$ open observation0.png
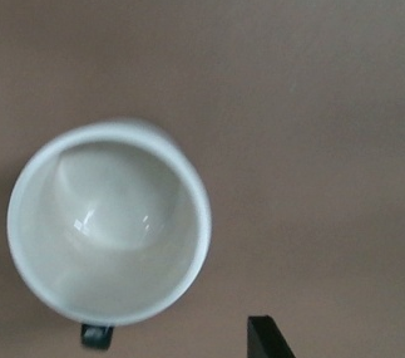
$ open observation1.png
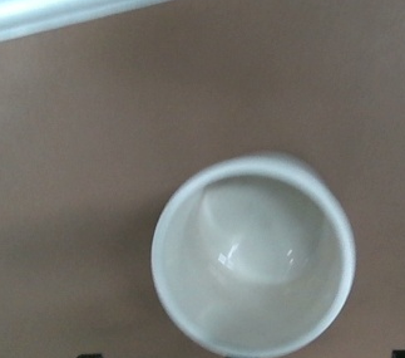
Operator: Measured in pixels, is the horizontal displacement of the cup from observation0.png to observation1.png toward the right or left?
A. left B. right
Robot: B. right
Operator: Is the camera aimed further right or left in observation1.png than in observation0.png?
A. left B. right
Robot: A. left
